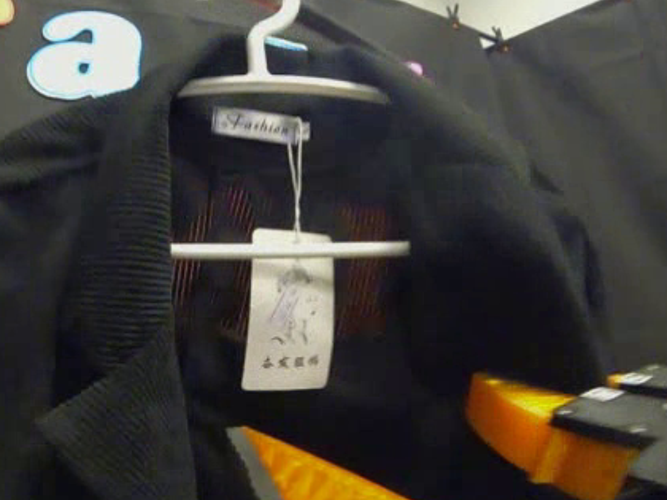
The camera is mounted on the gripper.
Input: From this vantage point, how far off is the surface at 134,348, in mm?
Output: 199 millimeters
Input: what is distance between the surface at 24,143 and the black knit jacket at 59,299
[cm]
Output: 9.8 centimeters
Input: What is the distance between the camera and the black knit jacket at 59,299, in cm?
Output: 20.4 centimeters
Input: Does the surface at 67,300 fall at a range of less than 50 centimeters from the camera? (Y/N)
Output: Y
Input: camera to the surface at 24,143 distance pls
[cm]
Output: 21.9 centimeters
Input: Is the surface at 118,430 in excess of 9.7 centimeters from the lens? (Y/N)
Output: Y
